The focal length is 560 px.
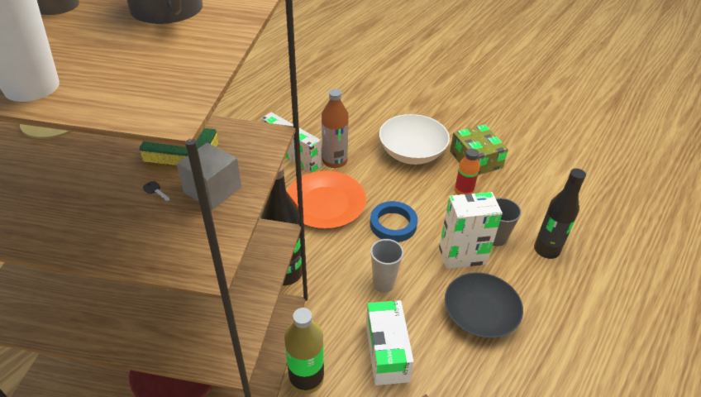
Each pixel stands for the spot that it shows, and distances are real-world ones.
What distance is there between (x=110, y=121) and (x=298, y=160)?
0.423 meters

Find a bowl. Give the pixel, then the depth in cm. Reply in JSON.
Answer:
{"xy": [484, 304], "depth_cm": 116.0}

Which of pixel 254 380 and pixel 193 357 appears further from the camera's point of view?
pixel 254 380

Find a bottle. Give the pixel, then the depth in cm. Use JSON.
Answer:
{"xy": [304, 352], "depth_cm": 91.7}

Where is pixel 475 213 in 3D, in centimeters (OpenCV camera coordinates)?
(25.1, 3.1, 112.2)

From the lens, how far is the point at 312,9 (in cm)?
209.8

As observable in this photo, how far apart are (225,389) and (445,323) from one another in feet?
1.455

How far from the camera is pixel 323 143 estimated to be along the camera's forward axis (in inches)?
56.01

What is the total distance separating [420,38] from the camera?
6.429ft

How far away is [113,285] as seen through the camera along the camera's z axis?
2.957 feet

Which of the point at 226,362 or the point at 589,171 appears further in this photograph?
the point at 589,171

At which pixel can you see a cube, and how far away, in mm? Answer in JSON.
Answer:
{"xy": [215, 174], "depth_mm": 693}

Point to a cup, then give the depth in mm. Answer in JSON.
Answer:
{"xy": [385, 270], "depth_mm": 1117}

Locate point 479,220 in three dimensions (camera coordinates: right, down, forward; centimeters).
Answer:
(26.1, 4.4, 113.1)

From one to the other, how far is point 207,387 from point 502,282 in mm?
618

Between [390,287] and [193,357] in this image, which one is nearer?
[193,357]

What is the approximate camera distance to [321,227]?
1.285 m

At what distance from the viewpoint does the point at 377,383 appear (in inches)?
40.37

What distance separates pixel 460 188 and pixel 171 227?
84.5 cm

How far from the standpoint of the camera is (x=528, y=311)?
115.5cm

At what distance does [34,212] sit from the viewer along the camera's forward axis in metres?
0.712
